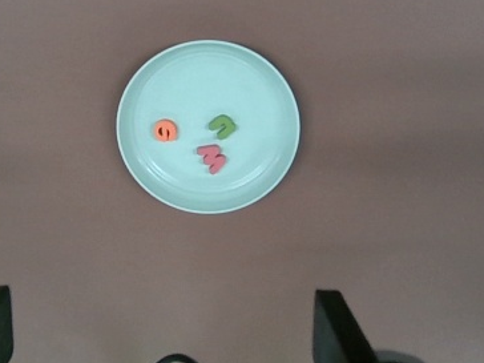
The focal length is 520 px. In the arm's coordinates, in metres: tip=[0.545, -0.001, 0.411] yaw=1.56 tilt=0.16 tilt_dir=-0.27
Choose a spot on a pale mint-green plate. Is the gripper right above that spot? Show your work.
Pale mint-green plate: pixel (196, 81)
Going straight down, the gripper lands at: (202, 67)
Gap right in the image ≈ -0.008 m
Gap up in the image ≈ -0.016 m
Image right, in the arm's axes = (cos(yaw), sin(yaw)) = (cos(1.56), sin(1.56)) = (0.011, 1.000)
Image up, in the arm's axes = (-sin(yaw), cos(yaw)) = (-1.000, 0.011)
Move = gap right · image right + gap up · image up = -0.008 · (0.011, 1.000) + (-0.016) · (-1.000, 0.011) = (0.016, -0.008) m
Goal = tip + move = (0.545, -0.001) + (0.016, -0.008) = (0.561, -0.009) m
Length of the move = √(0.016² + (-0.008)²) = 0.018 m
Lined up (within 0.02 m)? 0.018 < 0.02, so yes
